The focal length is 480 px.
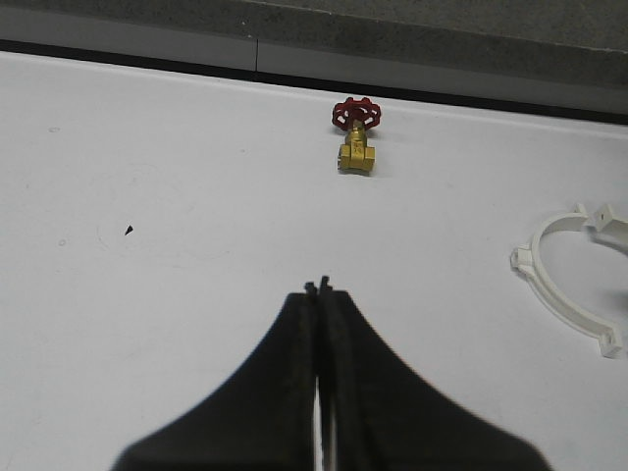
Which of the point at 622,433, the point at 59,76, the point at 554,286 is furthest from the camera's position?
the point at 59,76

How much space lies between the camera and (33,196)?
423mm

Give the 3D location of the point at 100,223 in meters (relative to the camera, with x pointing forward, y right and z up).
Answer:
(0.413, -0.183, -0.008)

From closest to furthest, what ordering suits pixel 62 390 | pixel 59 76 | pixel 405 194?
pixel 62 390 < pixel 405 194 < pixel 59 76

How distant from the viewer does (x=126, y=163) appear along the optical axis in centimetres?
46.0

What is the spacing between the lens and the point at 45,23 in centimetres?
52.7

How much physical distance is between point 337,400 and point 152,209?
0.381 meters

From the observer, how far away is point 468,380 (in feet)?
1.188

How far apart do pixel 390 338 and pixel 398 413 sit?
0.321m

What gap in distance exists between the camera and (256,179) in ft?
1.538

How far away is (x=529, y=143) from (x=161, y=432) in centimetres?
56.4

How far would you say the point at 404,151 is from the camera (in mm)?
518

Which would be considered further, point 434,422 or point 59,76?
point 59,76

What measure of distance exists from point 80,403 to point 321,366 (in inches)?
11.10

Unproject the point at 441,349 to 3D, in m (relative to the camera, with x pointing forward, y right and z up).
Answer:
(0.376, 0.098, -0.106)

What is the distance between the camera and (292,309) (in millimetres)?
111

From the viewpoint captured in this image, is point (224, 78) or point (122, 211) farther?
point (224, 78)

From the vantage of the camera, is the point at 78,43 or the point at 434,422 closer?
the point at 434,422

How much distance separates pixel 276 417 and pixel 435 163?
1.549ft

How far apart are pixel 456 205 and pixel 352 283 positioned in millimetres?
146

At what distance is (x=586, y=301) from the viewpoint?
16.54 inches

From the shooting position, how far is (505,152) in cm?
53.5

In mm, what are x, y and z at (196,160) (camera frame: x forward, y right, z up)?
(474, -116, 52)
